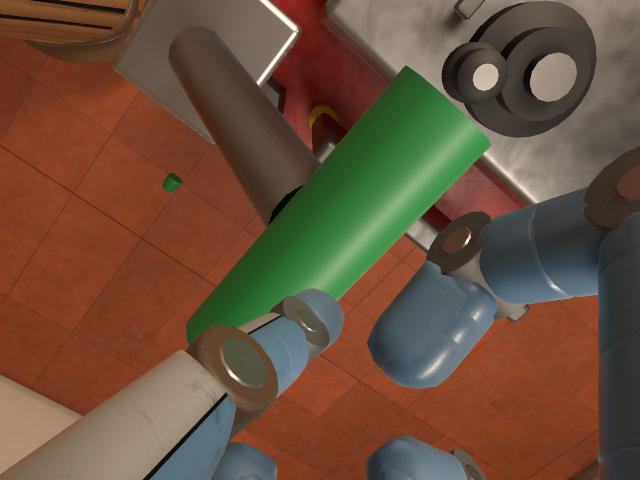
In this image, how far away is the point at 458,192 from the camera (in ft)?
3.999

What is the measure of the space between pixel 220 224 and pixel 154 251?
1.137 ft

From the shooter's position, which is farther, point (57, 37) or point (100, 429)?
point (57, 37)

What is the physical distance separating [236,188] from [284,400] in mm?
1252

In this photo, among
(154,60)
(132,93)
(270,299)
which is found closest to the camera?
(270,299)

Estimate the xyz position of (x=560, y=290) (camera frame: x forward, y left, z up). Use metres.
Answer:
(0.094, -0.049, -0.010)

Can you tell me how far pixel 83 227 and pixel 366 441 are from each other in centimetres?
193.9

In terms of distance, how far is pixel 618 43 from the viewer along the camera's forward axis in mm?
624

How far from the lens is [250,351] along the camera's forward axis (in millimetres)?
103

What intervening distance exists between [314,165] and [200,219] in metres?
1.898

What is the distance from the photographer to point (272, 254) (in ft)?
0.741

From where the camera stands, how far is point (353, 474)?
2807mm

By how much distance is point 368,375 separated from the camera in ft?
8.134

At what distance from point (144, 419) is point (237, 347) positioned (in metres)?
0.031

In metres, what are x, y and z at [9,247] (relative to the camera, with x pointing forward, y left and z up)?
(2.105, 1.434, -0.035)

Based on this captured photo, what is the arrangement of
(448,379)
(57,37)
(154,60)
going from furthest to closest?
(448,379)
(57,37)
(154,60)

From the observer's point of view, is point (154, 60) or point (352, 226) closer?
point (352, 226)

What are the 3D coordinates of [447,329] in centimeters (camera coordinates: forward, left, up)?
(10.4, -2.9, -2.1)

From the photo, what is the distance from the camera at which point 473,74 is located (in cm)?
49.5

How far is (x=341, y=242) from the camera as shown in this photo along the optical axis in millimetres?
214

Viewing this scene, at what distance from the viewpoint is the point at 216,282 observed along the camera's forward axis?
221.1 cm

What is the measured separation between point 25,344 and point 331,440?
1738mm

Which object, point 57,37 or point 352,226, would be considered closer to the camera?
point 352,226
